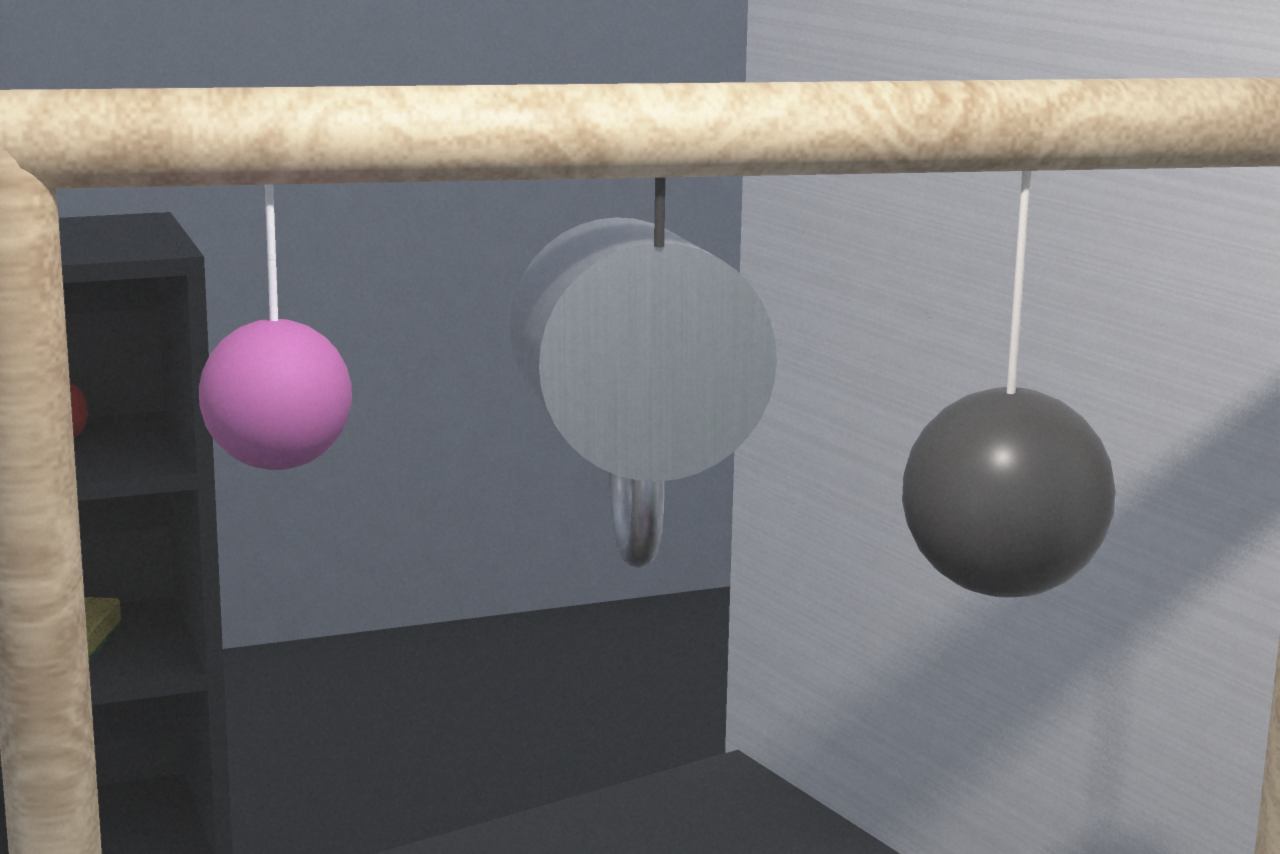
- depth of the ball at (275, 394): 22.4 inches.
- depth of the mug at (642, 361): 23.8 inches.
- depth of point (103, 633): 74.9 inches.
- depth of point (762, 809): 43.1 inches.
- depth of point (596, 379): 23.8 inches.
- depth of point (775, 648): 44.0 inches.
- closer: point (574, 275) or point (493, 29): Point (574, 275).
